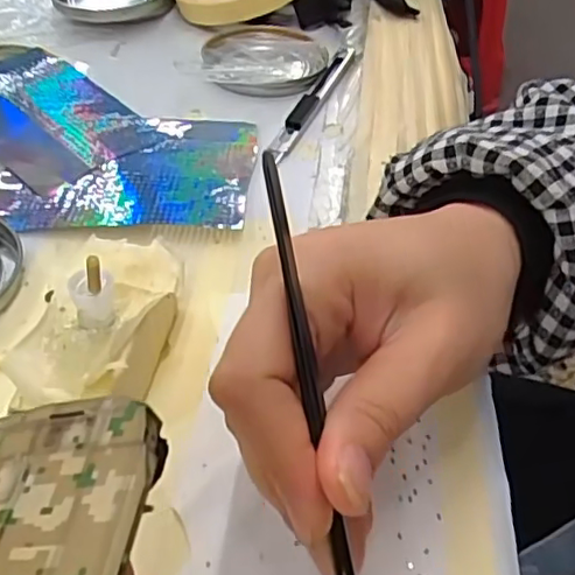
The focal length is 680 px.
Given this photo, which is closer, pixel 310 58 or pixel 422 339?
pixel 422 339

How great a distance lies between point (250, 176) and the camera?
1.150 ft

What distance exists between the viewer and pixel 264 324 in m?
0.18

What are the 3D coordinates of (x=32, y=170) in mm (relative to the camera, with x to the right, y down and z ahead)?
(-127, -58, 344)

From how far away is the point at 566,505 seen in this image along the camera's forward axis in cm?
51.9

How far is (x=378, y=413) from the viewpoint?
0.571 feet

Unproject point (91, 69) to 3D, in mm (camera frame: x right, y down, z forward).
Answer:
(-127, -142, 445)

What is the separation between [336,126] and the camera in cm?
39.2

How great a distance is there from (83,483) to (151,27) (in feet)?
1.39

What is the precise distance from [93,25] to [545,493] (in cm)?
47.3

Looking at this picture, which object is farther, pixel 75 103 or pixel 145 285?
pixel 75 103

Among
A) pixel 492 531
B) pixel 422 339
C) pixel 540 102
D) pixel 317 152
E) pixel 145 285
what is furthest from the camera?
pixel 317 152

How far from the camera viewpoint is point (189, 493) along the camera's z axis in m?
0.23

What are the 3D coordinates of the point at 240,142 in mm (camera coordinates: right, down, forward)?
(-26, -79, 375)

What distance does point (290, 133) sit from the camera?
38.0 cm

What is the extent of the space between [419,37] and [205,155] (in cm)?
20.0

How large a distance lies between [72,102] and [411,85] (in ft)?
0.65

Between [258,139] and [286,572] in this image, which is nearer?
[286,572]

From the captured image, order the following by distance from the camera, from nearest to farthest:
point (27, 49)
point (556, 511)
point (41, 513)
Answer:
point (41, 513) → point (27, 49) → point (556, 511)

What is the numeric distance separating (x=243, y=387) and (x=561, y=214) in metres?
0.13

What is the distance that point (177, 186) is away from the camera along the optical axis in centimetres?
33.7

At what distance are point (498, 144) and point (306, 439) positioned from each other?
0.449 ft

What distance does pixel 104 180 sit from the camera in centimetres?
33.8
